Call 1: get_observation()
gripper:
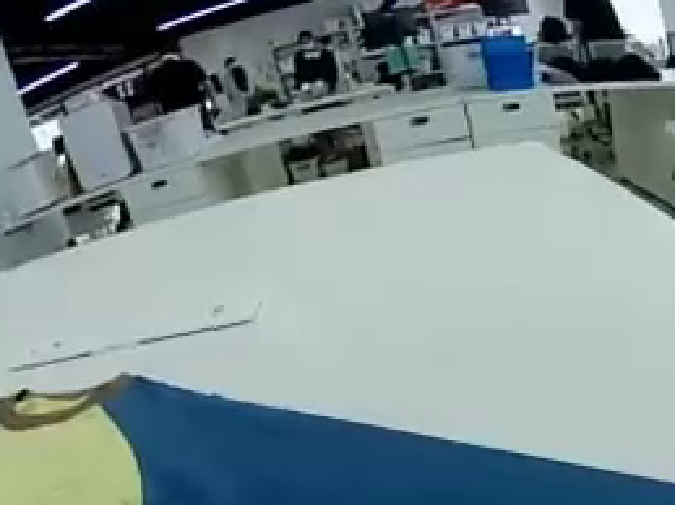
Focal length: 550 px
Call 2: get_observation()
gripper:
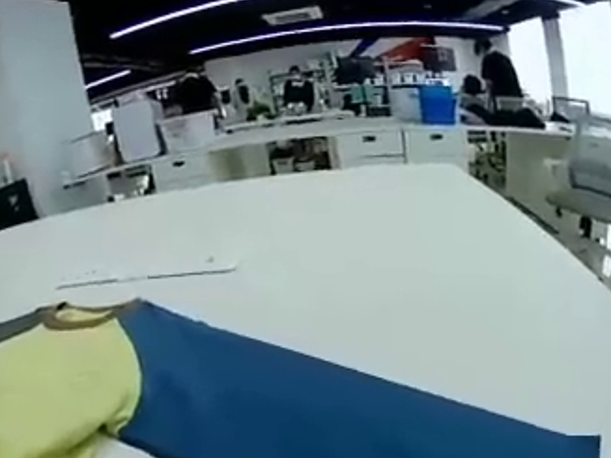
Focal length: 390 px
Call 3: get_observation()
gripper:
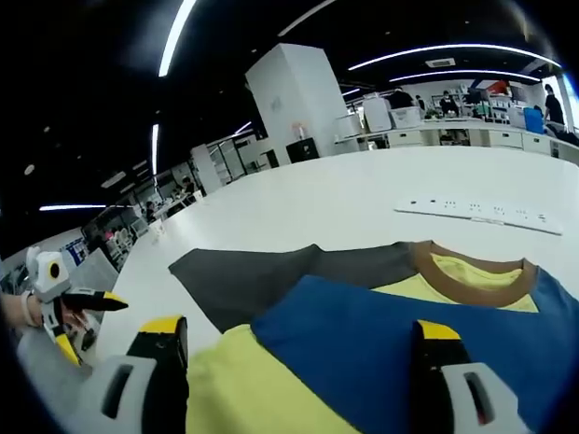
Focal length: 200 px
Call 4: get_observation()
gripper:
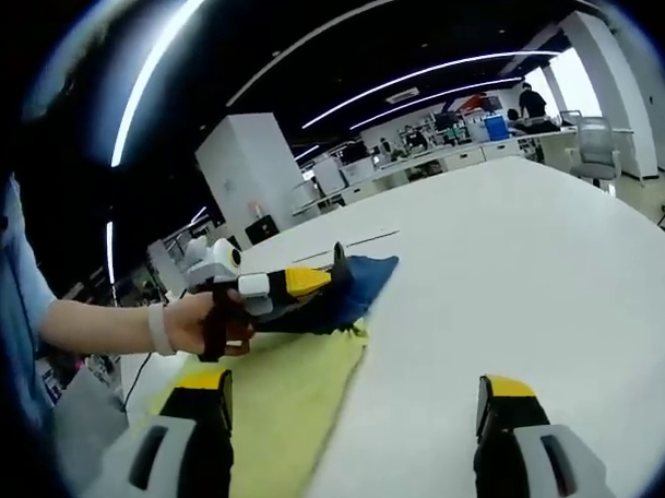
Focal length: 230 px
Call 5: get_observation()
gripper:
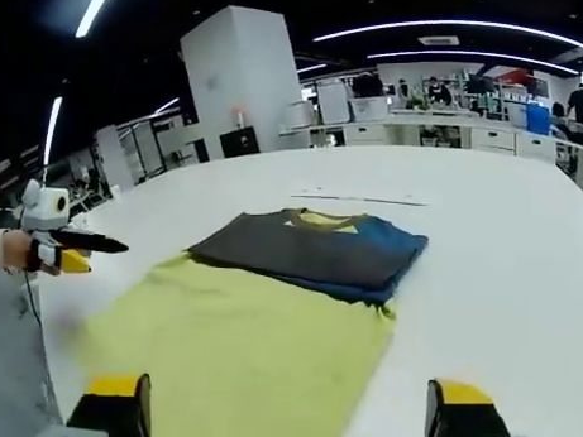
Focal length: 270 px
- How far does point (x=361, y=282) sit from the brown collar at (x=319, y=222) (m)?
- Somewhere around 0.182 m.
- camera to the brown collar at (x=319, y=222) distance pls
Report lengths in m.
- The depth is 0.424 m.
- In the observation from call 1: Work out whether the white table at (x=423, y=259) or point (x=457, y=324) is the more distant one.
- The white table at (x=423, y=259) is further.
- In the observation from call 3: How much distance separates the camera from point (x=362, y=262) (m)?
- I'd estimate 0.193 m.
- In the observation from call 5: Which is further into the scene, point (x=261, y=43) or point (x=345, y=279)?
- I'd go with point (x=261, y=43).
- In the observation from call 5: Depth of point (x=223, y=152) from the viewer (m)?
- Estimated at 2.938 m.
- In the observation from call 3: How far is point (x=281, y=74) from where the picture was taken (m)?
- Close to 2.276 m.
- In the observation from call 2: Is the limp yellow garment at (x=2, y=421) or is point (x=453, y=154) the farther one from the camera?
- Point (x=453, y=154).
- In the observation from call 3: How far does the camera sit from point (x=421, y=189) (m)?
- It's 0.309 m away.
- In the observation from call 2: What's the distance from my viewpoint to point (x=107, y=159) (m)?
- About 2.525 m.
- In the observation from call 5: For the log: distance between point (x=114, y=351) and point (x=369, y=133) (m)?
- It's about 2.367 m.
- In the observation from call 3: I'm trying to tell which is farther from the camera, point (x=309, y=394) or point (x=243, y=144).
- Point (x=243, y=144) is deeper.
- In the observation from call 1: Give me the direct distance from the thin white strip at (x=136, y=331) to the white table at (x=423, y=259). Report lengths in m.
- Approximately 0.298 m.
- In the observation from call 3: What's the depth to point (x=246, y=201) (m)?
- Around 0.701 m.
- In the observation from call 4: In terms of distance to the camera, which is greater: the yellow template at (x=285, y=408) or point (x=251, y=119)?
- Point (x=251, y=119).
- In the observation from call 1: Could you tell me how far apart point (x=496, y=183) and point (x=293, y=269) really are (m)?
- Somewhere around 0.345 m.
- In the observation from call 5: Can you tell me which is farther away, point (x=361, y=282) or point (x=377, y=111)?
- Point (x=377, y=111) is farther.
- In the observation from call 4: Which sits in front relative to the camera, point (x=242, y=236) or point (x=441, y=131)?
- Point (x=242, y=236), I think.
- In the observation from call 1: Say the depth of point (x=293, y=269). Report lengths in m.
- It's roughly 0.599 m from the lens.
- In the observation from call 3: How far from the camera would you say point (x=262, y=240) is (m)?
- That's 0.342 m.
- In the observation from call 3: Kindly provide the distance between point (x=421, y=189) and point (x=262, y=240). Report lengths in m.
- Best guess: 0.314 m.
